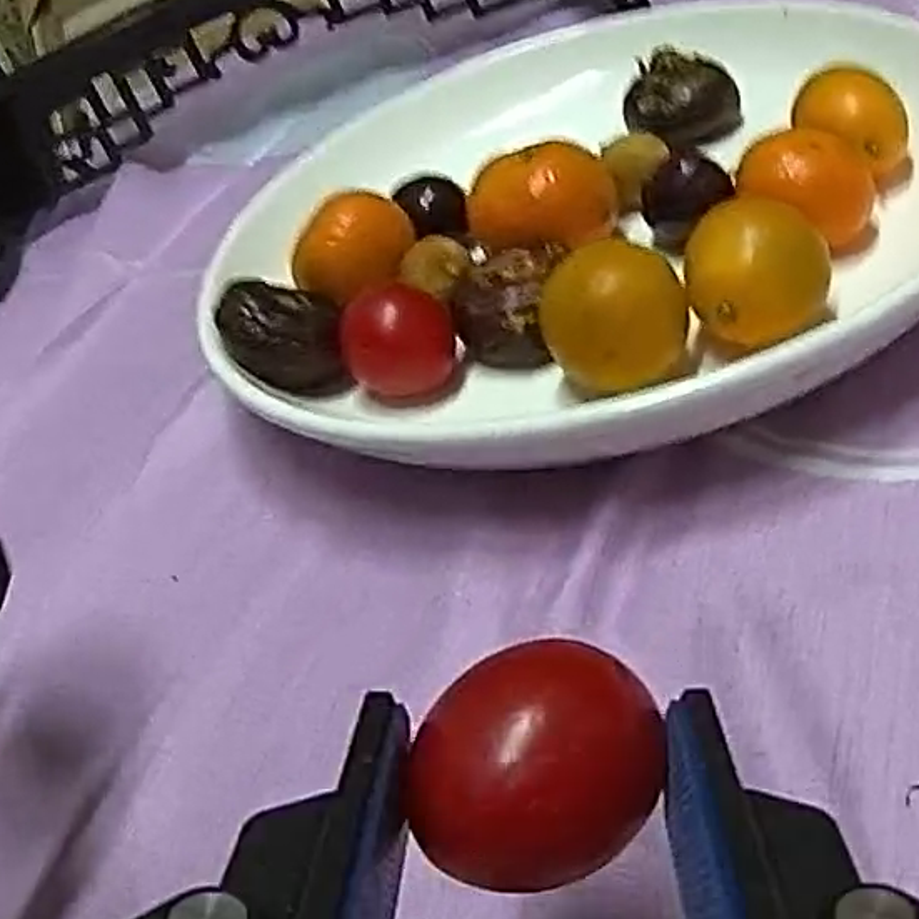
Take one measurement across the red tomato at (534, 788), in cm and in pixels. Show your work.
Actual size ~ 3.0 cm
Endpoints: (534, 641), (534, 893)
Apparent size = 893 - 641 = 252 px
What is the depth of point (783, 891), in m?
0.085
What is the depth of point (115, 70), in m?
0.510
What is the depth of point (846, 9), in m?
0.338
